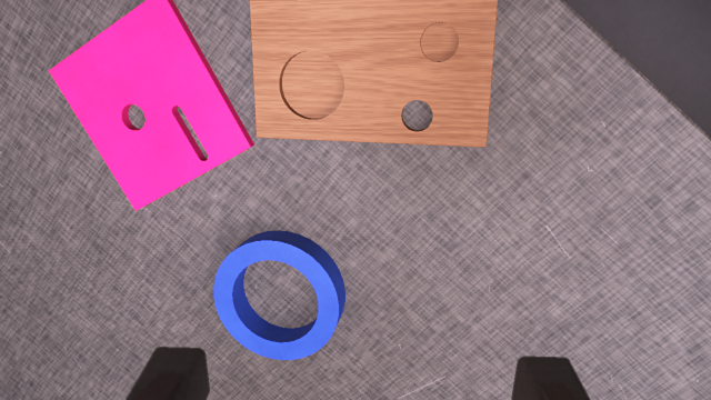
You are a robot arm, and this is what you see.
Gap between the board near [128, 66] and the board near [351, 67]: 0.008 m
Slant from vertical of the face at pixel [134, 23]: 90 degrees
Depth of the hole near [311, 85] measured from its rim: 0.007 m
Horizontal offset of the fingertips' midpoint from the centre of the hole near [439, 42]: 0.064 m
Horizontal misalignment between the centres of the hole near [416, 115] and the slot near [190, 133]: 0.184 m
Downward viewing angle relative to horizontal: 69 degrees
